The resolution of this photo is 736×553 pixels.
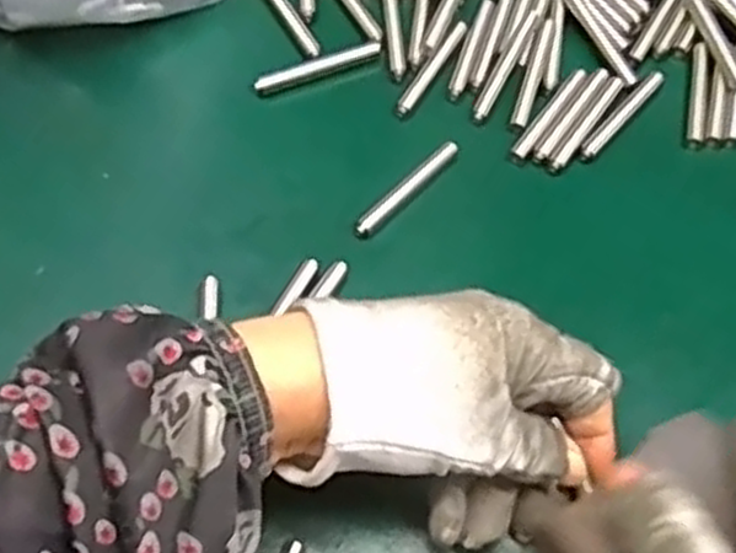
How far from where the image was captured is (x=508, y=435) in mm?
289

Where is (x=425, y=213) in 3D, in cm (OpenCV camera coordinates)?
(2.4, -2.5, 39.1)

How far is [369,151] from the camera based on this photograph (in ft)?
1.339

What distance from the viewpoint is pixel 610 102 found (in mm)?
421

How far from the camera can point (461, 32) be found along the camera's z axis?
44.0 centimetres

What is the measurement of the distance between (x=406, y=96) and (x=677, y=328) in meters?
0.154

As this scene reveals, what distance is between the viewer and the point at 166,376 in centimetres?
25.8

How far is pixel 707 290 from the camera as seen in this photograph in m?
0.381

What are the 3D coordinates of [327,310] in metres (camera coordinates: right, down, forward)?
(-0.012, 0.011, 0.282)

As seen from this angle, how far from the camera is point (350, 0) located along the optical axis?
452mm

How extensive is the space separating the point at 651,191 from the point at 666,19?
3.76 inches

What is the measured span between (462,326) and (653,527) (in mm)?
80

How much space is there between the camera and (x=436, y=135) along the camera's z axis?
414mm

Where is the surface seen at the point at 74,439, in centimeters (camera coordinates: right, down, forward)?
(-7.5, 4.3, 24.5)

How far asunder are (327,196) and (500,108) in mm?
88

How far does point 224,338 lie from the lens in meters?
0.266

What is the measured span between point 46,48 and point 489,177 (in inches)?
8.60

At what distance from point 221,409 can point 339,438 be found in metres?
0.036
